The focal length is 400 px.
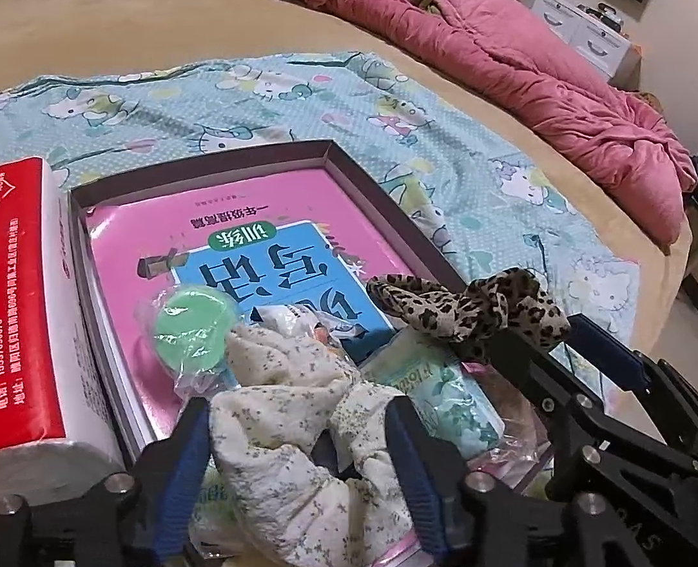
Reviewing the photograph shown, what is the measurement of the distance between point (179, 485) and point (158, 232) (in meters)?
0.217

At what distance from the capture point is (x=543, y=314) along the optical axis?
0.182 m

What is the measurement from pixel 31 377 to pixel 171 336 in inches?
2.98

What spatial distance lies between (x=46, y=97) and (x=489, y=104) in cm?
70.2

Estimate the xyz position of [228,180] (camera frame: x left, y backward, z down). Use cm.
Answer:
(9.6, -30.5, -8.5)

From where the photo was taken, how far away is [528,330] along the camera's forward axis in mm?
184

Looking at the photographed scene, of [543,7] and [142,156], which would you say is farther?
[543,7]

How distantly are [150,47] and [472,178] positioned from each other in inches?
19.75

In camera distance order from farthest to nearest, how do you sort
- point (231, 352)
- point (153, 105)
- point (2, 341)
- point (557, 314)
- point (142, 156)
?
point (153, 105) > point (142, 156) > point (557, 314) > point (231, 352) > point (2, 341)

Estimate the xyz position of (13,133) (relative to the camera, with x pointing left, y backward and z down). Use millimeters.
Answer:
(355, -291, -173)

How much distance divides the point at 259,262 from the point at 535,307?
0.178 meters

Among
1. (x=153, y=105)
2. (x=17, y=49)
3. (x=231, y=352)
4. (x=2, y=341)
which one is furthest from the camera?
(x=17, y=49)

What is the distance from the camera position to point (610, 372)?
0.573ft

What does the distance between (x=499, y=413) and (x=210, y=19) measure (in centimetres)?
79.4

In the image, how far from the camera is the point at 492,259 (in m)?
0.347

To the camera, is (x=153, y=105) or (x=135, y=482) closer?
(x=135, y=482)

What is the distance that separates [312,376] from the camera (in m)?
0.156

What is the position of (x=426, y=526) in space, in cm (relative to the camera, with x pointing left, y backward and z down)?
(-1.8, -7.3, 5.2)

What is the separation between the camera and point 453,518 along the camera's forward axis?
0.068 metres

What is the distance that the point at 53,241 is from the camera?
0.153m

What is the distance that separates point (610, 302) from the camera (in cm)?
36.1

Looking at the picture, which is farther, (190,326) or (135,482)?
(190,326)

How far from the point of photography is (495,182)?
42.7cm
